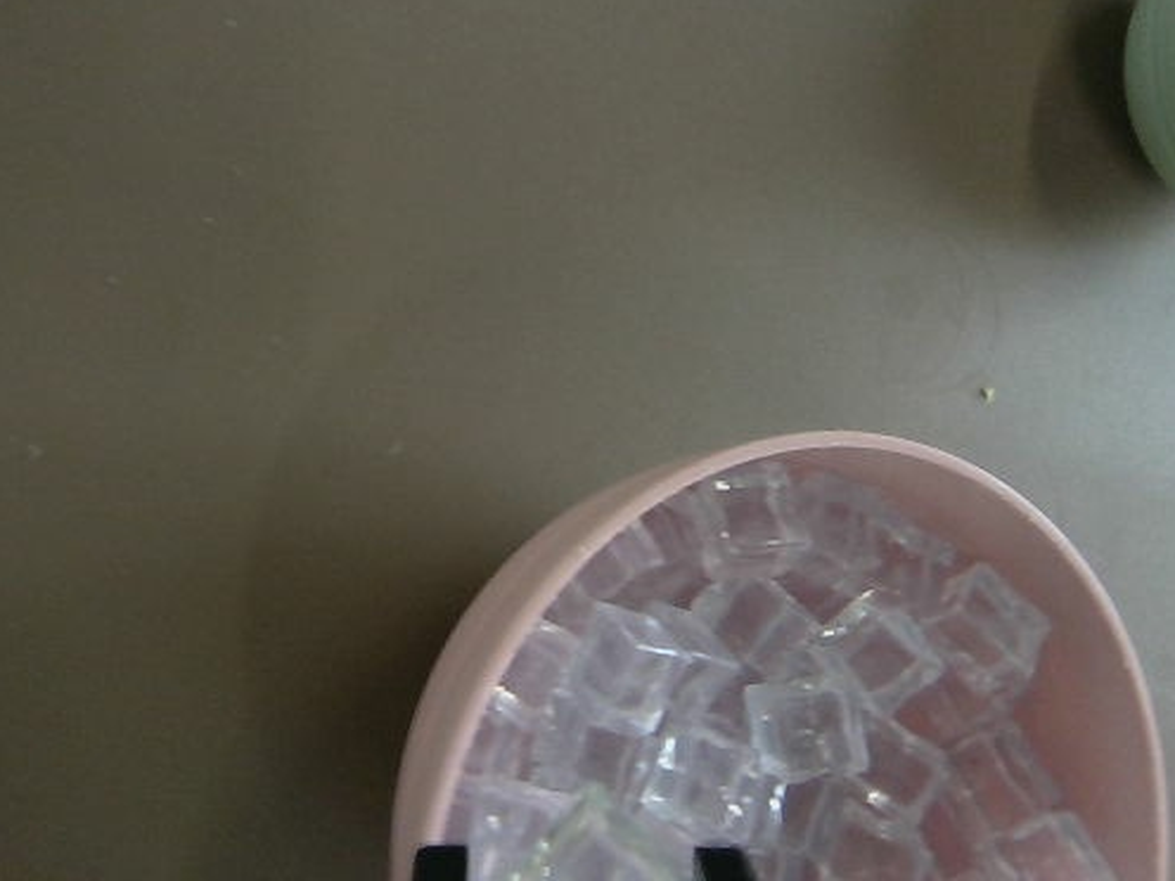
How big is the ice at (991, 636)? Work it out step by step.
True span ≈ 3.0 cm
Opposite edges: (943, 592), (1031, 672)
Apparent span = √((1031 − 943)² + (672 − 592)²) = 119 px
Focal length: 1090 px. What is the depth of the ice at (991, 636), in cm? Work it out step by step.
Distance = focal length × true span / apparent span = 1090 × 3.0 / 119 = 27.5 cm
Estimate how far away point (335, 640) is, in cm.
29.9
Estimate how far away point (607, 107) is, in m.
0.34
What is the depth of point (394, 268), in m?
0.31
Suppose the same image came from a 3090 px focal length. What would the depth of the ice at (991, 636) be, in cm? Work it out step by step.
Distance = focal length × true span / apparent span = 3090 × 3.0 / 119 = 77.9 cm
